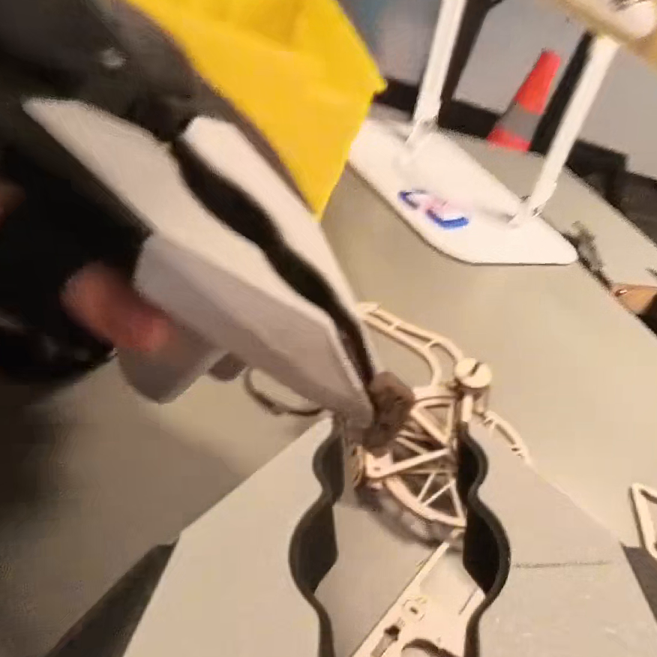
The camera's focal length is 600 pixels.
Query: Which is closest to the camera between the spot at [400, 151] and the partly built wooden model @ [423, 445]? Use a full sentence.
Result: For the spot at [400, 151] versus the partly built wooden model @ [423, 445], closer to the camera is the partly built wooden model @ [423, 445].
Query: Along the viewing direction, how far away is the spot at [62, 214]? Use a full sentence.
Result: From the lens, the spot at [62, 214] is about 15.4 centimetres away.
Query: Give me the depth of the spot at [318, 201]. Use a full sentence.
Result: The camera sees the spot at [318, 201] at a depth of 34.2 centimetres.
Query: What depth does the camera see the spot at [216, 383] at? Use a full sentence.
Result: In camera coordinates, the spot at [216, 383] has a depth of 26.6 centimetres.
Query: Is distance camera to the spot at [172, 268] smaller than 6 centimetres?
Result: Nope.
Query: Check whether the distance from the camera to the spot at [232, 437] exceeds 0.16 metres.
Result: Yep.
